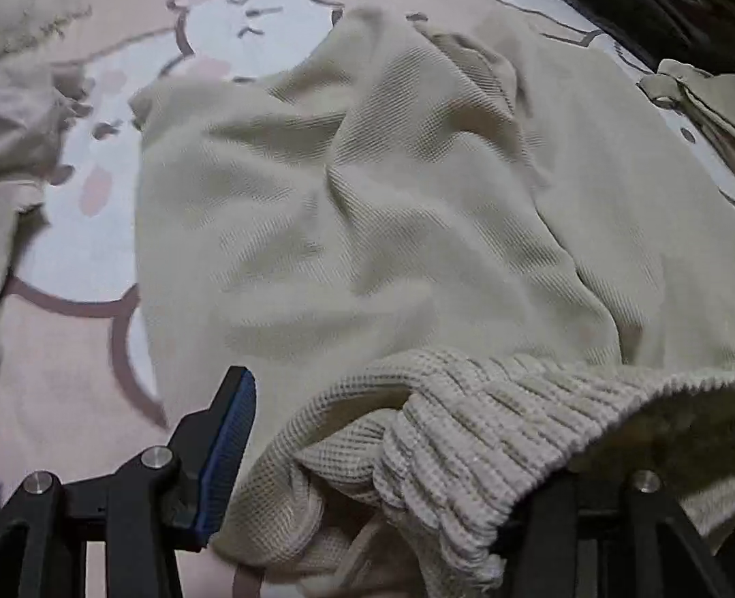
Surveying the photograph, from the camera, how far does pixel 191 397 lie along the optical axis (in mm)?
182

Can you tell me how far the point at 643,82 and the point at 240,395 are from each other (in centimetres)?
53.8

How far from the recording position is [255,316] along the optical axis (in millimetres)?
209

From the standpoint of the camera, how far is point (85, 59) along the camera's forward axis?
325 mm

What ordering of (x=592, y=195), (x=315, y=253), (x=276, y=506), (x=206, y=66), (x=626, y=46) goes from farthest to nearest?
(x=626, y=46)
(x=206, y=66)
(x=592, y=195)
(x=315, y=253)
(x=276, y=506)

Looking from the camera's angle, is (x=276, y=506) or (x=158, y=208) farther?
(x=158, y=208)

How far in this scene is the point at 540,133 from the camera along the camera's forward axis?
0.284 m

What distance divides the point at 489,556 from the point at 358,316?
0.156 m

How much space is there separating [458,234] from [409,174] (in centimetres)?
4.7

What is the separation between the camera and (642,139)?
0.321 metres

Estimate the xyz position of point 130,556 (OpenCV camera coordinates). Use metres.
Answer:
(-0.036, 0.042, 0.050)

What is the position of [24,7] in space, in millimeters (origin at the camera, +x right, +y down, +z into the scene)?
(-447, -380, 305)

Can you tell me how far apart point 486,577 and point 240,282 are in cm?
18.7

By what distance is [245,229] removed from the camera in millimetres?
229

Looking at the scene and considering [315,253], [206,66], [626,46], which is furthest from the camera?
[626,46]

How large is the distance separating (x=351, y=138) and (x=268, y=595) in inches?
9.52

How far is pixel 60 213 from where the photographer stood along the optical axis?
0.230 m

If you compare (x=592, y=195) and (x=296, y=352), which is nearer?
(x=296, y=352)

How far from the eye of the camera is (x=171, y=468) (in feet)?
0.235

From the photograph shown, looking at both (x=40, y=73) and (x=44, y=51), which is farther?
(x=44, y=51)

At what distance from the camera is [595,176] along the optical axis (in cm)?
28.1

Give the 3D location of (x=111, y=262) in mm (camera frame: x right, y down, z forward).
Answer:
(-152, -20, 216)

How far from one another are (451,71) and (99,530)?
28.0cm
